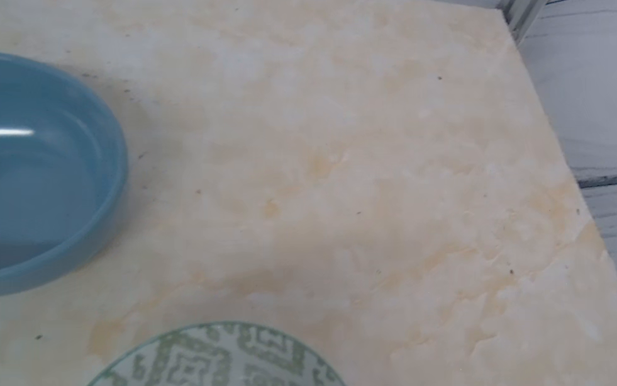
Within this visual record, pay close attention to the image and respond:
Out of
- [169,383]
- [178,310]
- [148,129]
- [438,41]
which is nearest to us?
[169,383]

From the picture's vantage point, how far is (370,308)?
0.245 metres

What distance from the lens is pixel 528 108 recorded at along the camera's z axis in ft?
1.233

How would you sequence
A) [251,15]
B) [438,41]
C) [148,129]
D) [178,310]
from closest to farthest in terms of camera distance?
[178,310] → [148,129] → [251,15] → [438,41]

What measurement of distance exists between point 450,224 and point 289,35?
0.187m

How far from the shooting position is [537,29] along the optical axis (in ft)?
1.449

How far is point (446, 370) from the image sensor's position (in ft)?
0.757

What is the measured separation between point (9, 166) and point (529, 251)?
322 mm

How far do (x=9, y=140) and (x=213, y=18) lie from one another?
0.522 feet

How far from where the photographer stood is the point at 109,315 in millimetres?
223

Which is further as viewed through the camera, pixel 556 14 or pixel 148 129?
pixel 556 14

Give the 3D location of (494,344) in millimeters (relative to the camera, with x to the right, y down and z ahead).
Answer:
(118, 89, 244)

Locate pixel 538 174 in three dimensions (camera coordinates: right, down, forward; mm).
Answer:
(191, -14, 333)

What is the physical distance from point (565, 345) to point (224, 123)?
0.267 m

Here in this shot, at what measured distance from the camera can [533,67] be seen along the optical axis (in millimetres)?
442

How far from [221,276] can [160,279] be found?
3.0 centimetres

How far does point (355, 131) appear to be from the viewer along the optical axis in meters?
0.319

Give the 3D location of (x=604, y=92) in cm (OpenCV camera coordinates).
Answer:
(27.1, -8.5, 36.7)

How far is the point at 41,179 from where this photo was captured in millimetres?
253

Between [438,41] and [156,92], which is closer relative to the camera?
[156,92]

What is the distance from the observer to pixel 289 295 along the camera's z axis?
9.53 inches

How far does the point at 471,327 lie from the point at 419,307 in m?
0.036
